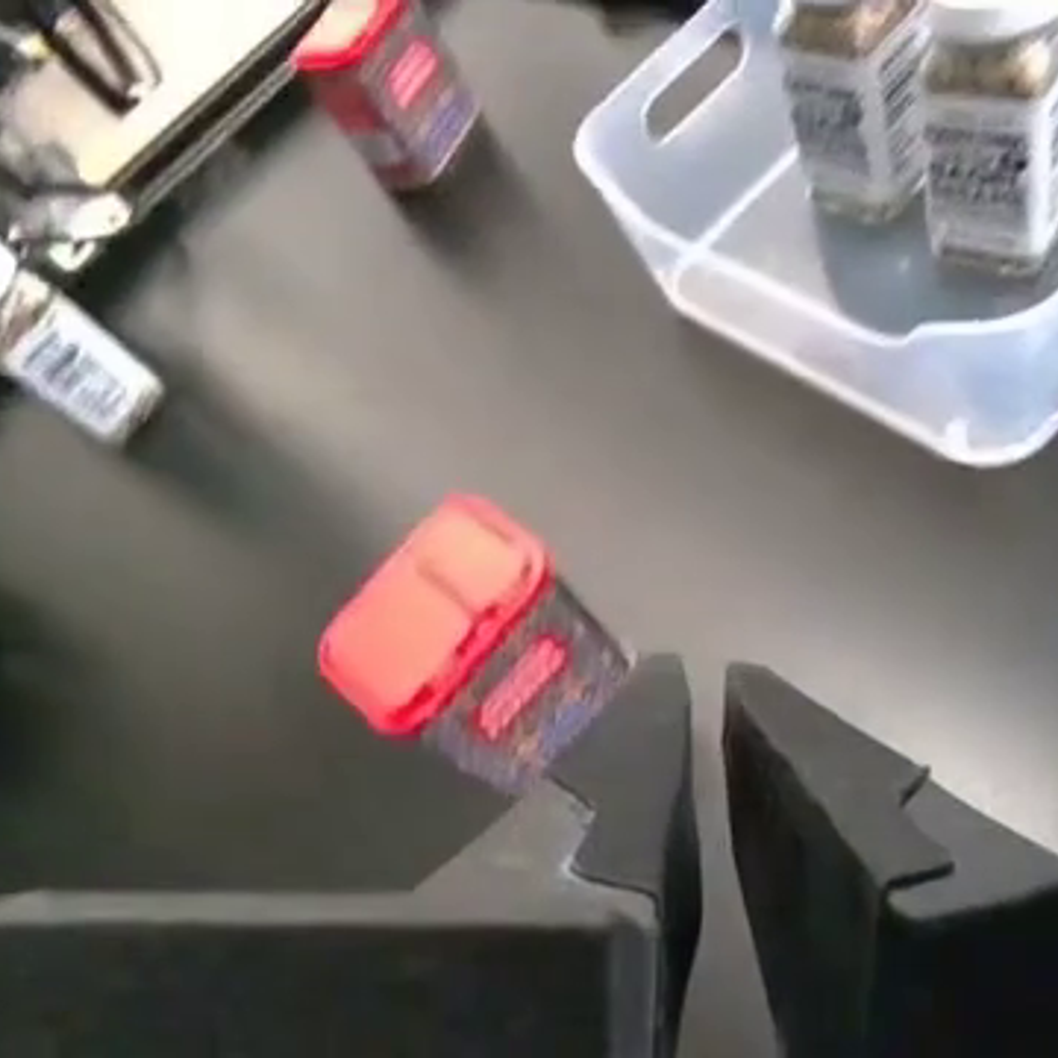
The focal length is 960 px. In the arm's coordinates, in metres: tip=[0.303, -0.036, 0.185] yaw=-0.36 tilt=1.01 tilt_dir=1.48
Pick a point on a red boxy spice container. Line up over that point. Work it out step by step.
Red boxy spice container: pixel (474, 662)
Spot straight below the gripper: (921, 972)
Gap right in the picture ≈ -0.095 m
Gap up in the picture ≈ 0.071 m
Picture right, in the arm's axes = (cos(yaw), sin(yaw)) = (cos(-0.36), sin(-0.36)) = (0.936, -0.352)
Picture up, in the arm's axes = (-sin(yaw), cos(yaw)) = (0.352, 0.936)
Move = gap right × picture right + gap up × picture up = -0.095 × (0.936, -0.352) + 0.071 × (0.352, 0.936) = (-0.064, 0.100) m
Target = tip + move = (0.303, -0.036) + (-0.064, 0.100) = (0.239, 0.064) m
Distance to move = √((-0.064)² + 0.100²) = 0.119 m
Lined up already (within 0.02 m)? 0.119 ≥ 0.02, so no
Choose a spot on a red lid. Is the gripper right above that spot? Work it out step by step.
Red lid: pixel (448, 592)
Spot straight below the gripper: (921, 972)
Gap right in the picture ≈ -0.103 m
Gap up in the picture ≈ 0.092 m
Picture right, in the arm's axes = (cos(yaw), sin(yaw)) = (cos(-0.36), sin(-0.36)) = (0.936, -0.352)
Picture up, in the arm's axes = (-sin(yaw), cos(yaw)) = (0.352, 0.936)
Move = gap right × picture right + gap up × picture up = -0.103 × (0.936, -0.352) + 0.092 × (0.352, 0.936) = (-0.064, 0.122) m
Target = tip + move = (0.303, -0.036) + (-0.064, 0.122) = (0.239, 0.086) m
Distance to move = √((-0.064)² + 0.122²) = 0.138 m
Lined up (within 0.02 m)? 0.138 ≥ 0.02, so no
